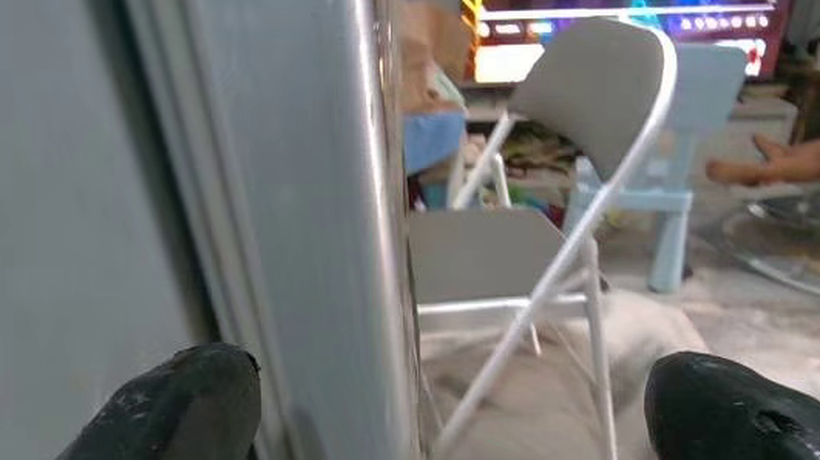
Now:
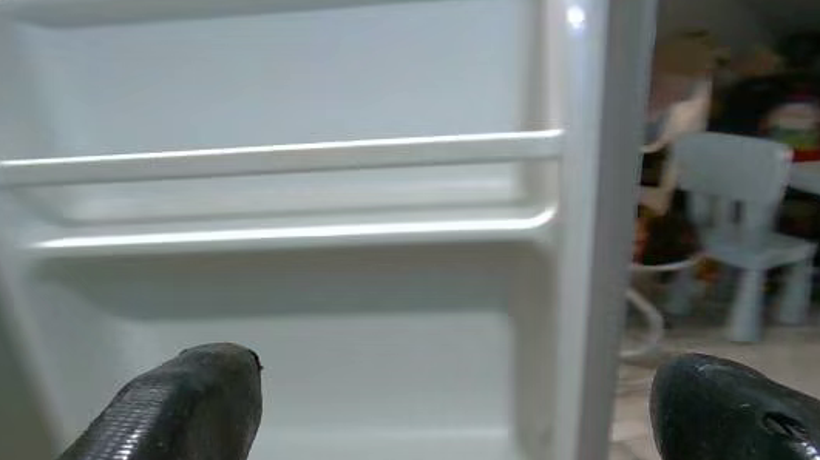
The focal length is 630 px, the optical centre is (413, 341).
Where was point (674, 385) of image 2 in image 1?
on the gripper
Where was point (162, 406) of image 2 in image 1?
on the gripper
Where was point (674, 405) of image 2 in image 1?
on the gripper
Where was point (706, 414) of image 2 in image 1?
on the gripper
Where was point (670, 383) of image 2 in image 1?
on the gripper
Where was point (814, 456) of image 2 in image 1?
on the gripper
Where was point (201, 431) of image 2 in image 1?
on the gripper
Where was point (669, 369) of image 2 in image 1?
on the gripper
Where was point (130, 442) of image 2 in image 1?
on the gripper
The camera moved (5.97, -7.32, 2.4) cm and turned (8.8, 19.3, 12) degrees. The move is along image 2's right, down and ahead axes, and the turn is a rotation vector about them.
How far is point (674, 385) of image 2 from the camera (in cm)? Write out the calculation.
Same point in image 1: it moves with the camera, so can't triangulate
Estimated depth ~ 9.8 cm
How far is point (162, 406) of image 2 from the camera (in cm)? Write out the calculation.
Same point in image 1: it moves with the camera, so can't triangulate
Estimated depth ~ 7.1 cm
